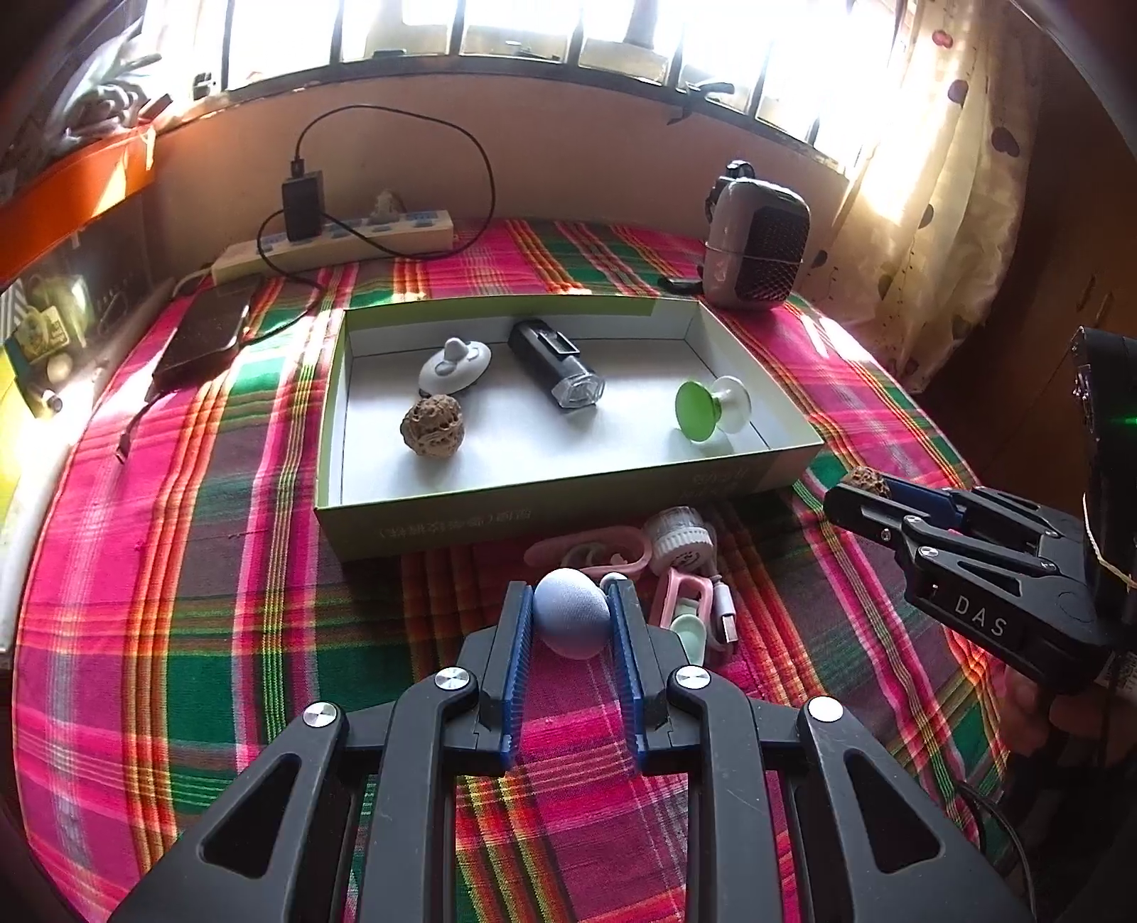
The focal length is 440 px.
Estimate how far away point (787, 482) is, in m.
0.225
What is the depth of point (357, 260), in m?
0.346
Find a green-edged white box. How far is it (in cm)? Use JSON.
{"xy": [531, 466], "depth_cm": 20.7}
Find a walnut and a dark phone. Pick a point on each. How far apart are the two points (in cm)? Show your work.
Walnut: at (432, 427), depth ≈ 18.1 cm
Dark phone: at (203, 344), depth ≈ 21.8 cm
Gap in the image plane ≈ 21.3 cm
Depth gap = 21.8 − 18.1 = 3.7 cm
Straight-line distance = √(gap in the image plane² + depth gap²) = √(21.3² + 3.7²) = 21.6 cm
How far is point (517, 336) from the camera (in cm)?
24.9
